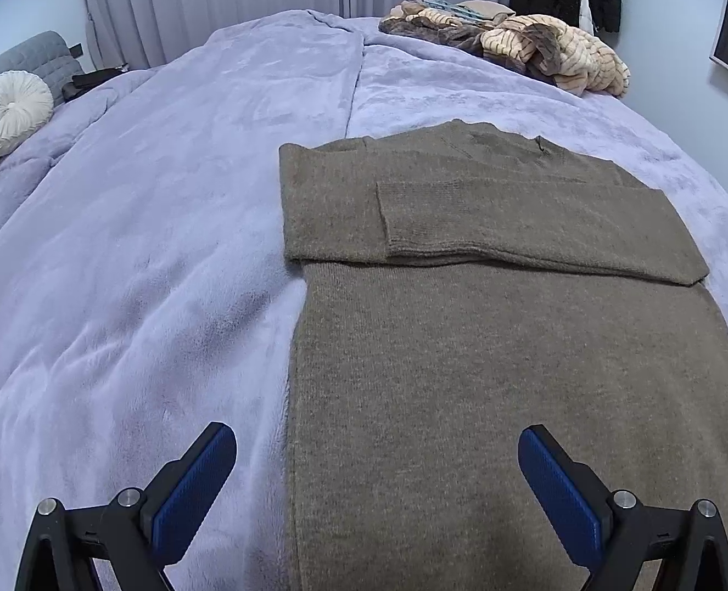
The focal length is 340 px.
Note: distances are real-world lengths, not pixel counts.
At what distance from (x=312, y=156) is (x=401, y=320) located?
199 millimetres

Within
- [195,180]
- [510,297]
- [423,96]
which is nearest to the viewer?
[510,297]

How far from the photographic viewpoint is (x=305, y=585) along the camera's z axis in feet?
0.363

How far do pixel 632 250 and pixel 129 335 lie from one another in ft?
1.443

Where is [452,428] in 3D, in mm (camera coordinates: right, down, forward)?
(47, 70, 167)

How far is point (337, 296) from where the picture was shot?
21.7cm

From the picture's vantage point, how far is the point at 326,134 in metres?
0.372

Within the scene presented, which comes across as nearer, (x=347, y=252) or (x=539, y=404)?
(x=539, y=404)

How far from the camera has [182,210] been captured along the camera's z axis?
0.287m

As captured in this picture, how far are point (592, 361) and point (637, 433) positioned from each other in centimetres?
6.0

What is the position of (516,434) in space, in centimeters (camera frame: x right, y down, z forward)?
(8.4, 7.5, 16.1)

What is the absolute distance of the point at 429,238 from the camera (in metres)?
0.250

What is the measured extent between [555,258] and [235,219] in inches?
10.57

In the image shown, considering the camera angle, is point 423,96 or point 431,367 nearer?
point 431,367

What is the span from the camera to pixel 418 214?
26.3 centimetres

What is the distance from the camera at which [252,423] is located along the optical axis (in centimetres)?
17.2

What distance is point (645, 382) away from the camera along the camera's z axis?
0.557 ft

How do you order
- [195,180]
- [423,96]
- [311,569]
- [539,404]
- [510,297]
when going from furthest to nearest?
1. [423,96]
2. [195,180]
3. [510,297]
4. [539,404]
5. [311,569]

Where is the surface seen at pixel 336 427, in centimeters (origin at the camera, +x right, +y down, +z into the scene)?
(-1.5, 6.9, 16.8)

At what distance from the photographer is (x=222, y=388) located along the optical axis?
18.8cm

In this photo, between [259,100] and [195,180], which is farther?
[259,100]

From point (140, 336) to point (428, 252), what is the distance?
0.712 ft

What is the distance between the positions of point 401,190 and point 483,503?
0.793 feet
